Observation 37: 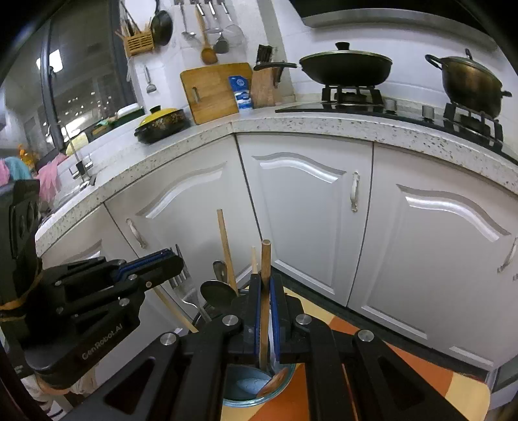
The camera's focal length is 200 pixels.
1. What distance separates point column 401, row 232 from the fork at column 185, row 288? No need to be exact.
I'd say 47 centimetres.
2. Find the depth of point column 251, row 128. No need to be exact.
52 centimetres.
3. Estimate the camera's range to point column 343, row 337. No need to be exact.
I'd say 7 centimetres.
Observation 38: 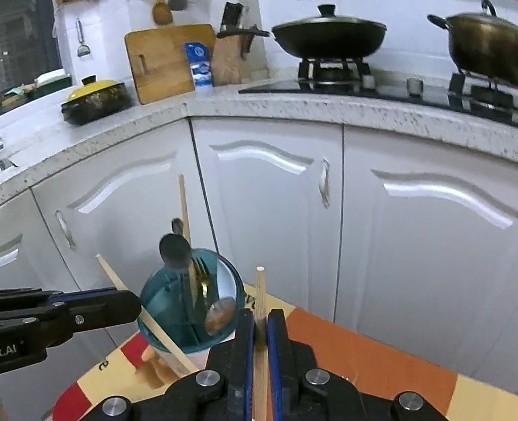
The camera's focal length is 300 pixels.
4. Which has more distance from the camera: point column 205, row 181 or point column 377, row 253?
Point column 205, row 181 is further.
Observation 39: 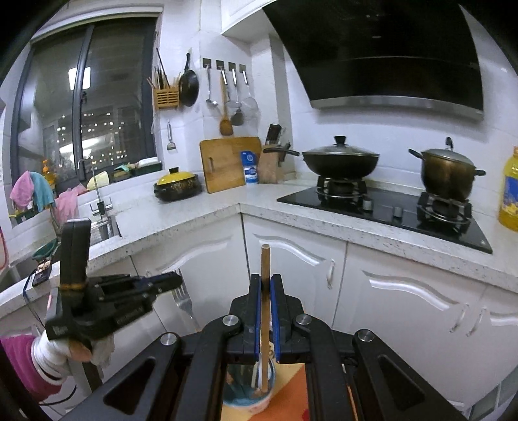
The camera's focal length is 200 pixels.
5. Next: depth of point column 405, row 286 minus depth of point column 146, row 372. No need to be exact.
by 37 centimetres
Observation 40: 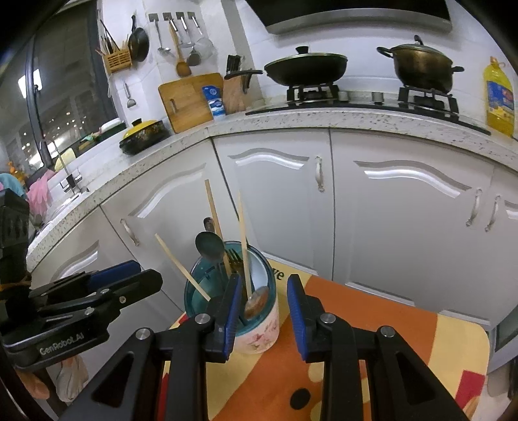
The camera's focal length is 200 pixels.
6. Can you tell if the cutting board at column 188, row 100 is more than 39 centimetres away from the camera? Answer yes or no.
Yes.
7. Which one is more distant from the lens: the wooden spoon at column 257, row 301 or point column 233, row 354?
That's point column 233, row 354.
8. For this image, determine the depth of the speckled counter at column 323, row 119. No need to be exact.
40 centimetres.
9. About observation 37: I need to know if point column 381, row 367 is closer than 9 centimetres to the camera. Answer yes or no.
Yes.
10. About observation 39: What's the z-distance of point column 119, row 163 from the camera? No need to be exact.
Estimated at 93 centimetres.
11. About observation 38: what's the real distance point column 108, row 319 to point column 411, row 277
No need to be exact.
Straight line: 61 centimetres.
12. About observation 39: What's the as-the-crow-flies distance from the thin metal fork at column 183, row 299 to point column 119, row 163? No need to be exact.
Somewhere around 113 centimetres.
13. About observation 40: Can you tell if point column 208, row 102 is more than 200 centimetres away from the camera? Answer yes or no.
No.
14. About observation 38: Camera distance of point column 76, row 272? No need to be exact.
Looks like 63 centimetres.
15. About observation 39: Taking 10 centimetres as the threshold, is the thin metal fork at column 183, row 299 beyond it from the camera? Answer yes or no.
Yes.
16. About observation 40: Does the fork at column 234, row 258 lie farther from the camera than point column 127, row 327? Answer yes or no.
No.
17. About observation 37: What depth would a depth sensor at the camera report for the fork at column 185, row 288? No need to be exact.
Its depth is about 17 centimetres.
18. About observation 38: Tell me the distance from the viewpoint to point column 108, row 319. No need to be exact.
14 centimetres from the camera.
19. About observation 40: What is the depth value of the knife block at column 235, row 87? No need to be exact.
About 82 centimetres from the camera.
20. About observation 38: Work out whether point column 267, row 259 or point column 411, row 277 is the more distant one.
point column 267, row 259
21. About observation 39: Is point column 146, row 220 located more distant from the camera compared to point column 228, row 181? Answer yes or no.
No.
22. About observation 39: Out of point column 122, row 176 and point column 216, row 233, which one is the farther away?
It's point column 122, row 176.
